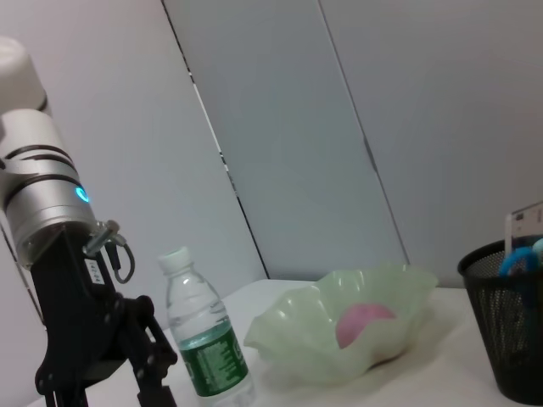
1. What is the distance between the camera and the surface at 187,114?
97.5 centimetres
2. What is the distance between the camera and the pale green fruit plate located at 352,326?
51.5 centimetres
3. What is the distance between the camera and the surface at 265,216?
95.8 centimetres
4. What is the distance between the camera and the bottle located at 204,348?
51.6 centimetres
5. What is the distance between the camera and the surface at 255,289?
96.5 centimetres
6. What is the distance between the camera and the surface at 71,65?
87.8 centimetres
7. Find the distance between the surface at 214,218 and the camera.
98.9 centimetres
